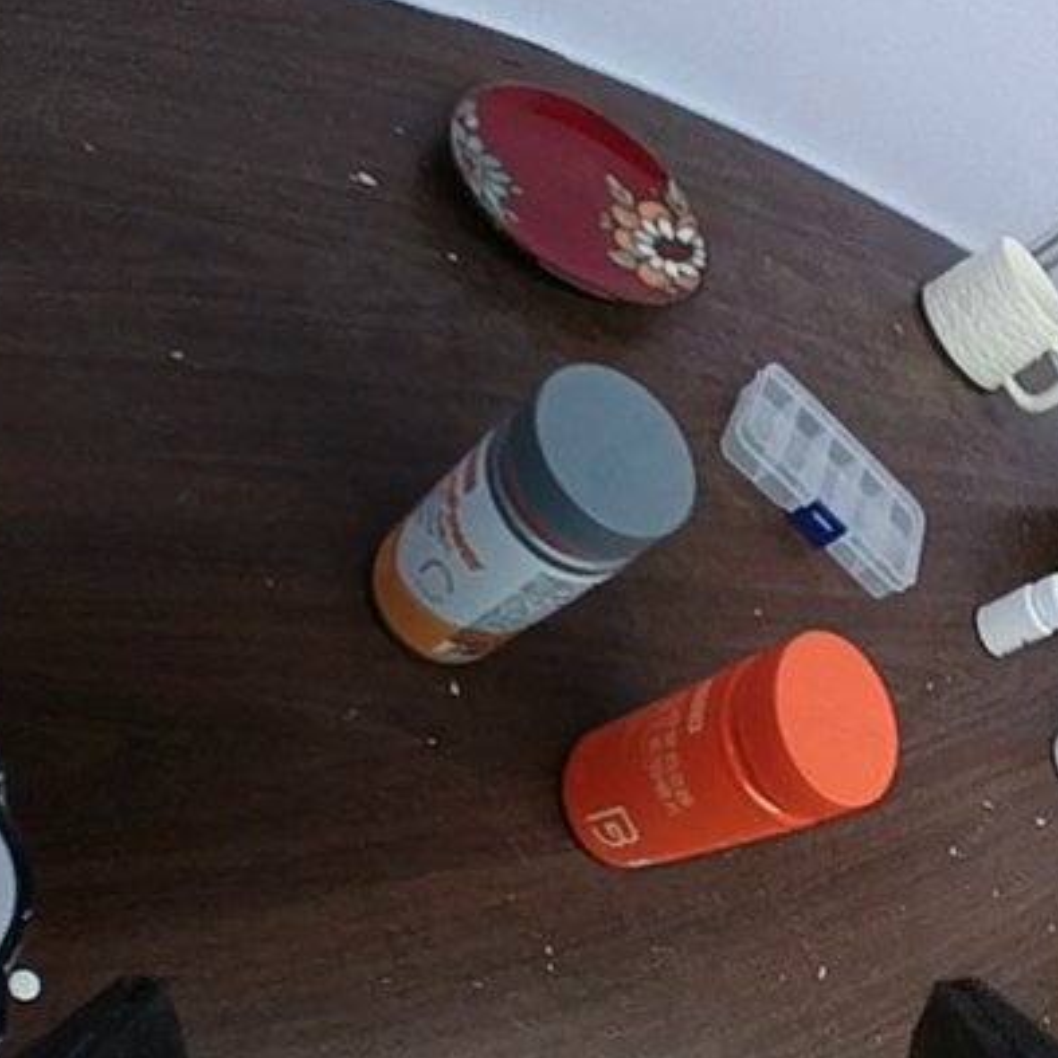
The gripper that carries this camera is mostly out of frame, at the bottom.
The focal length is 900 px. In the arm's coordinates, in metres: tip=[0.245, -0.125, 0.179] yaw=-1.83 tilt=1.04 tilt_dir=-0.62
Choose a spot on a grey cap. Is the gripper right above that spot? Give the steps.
Grey cap: pixel (600, 455)
Going straight down, the gripper lands at: (232, 1023)
Error right in the image ≈ 0.049 m
Error up in the image ≈ 0.139 m
Image right, in the arm's axes = (cos(yaw), sin(yaw)) = (cos(-1.83), sin(-1.83)) = (-0.256, -0.967)
Image up, in the arm's axes = (-sin(yaw), cos(yaw)) = (0.967, -0.256)
Move = error right × image right + error up × image up = 0.049 × (-0.256, -0.967) + 0.139 × (0.967, -0.256) = (0.122, -0.083) m
Goal = tip + move = (0.245, -0.125) + (0.122, -0.083) = (0.367, -0.208) m
Distance to move = √(0.122² + (-0.083)²) = 0.148 m
Lined up (within 0.02 m)? 0.148 ≥ 0.02, so no
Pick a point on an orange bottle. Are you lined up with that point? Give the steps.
Orange bottle: pixel (782, 742)
Going straight down, the gripper lands at: (232, 1023)
Error right in the image ≈ 0.108 m
Error up in the image ≈ 0.075 m
Image right, in the arm's axes = (cos(yaw), sin(yaw)) = (cos(-1.83), sin(-1.83)) = (-0.256, -0.967)
Image up, in the arm's axes = (-sin(yaw), cos(yaw)) = (0.967, -0.256)
Move = error right × image right + error up × image up = 0.108 × (-0.256, -0.967) + 0.075 × (0.967, -0.256) = (0.045, -0.124) m
Goal = tip + move = (0.245, -0.125) + (0.045, -0.124) = (0.290, -0.249) m
Distance to move = √(0.045² + (-0.124)²) = 0.132 m
Lined up (within 0.02 m)? 0.132 ≥ 0.02, so no
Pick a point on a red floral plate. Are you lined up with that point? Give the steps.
Red floral plate: pixel (562, 183)
Going straight down, the gripper lands at: (232, 1023)
Error right in the image ≈ 0.096 m
Error up in the image ≈ 0.399 m
Image right, in the arm's axes = (cos(yaw), sin(yaw)) = (cos(-1.83), sin(-1.83)) = (-0.256, -0.967)
Image up, in the arm's axes = (-sin(yaw), cos(yaw)) = (0.967, -0.256)
Move = error right × image right + error up × image up = 0.096 × (-0.256, -0.967) + 0.399 × (0.967, -0.256) = (0.361, -0.195) m
Goal = tip + move = (0.245, -0.125) + (0.361, -0.195) = (0.606, -0.320) m
Distance to move = √(0.361² + (-0.195)²) = 0.410 m
Lined up (within 0.02 m)? 0.410 ≥ 0.02, so no
